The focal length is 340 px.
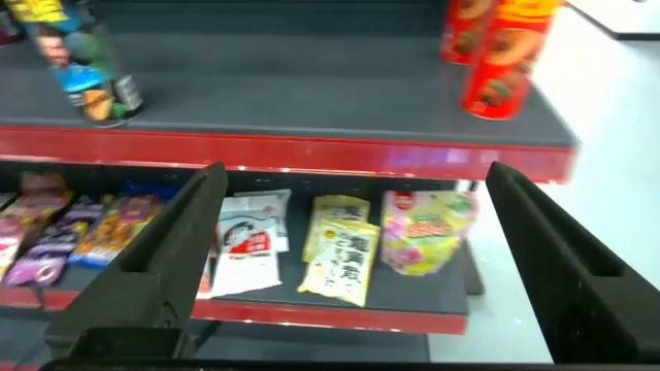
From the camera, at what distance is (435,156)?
0.369 m

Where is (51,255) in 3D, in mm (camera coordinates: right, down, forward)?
(-621, 155, 753)

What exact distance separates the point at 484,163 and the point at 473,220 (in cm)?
29.4

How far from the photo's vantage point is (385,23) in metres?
0.576

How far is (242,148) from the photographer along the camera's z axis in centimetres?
37.9

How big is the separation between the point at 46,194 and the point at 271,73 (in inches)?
31.29

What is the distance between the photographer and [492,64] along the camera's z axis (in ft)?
1.166

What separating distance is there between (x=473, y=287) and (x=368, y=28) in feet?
3.451

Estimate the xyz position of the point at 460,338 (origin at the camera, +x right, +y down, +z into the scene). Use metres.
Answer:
(0.451, 0.526, 1.161)

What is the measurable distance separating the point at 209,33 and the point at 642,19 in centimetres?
390.4

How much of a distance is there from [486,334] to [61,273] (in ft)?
4.105

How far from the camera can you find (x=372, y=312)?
681mm

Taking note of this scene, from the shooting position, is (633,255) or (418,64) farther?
(633,255)

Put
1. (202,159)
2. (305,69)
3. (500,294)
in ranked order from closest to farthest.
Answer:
(202,159) → (305,69) → (500,294)

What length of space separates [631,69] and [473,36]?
2.854 meters

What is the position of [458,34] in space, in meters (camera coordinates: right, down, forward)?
(0.183, -0.214, 0.478)

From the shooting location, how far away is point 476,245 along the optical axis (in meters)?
1.433

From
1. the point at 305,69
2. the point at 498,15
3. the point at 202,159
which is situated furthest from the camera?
the point at 305,69

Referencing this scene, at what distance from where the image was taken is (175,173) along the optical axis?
87.2cm

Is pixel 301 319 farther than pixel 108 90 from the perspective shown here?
Yes

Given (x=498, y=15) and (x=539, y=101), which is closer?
(x=498, y=15)

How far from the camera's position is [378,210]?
33.07 inches

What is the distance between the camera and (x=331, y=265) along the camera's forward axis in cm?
72.3
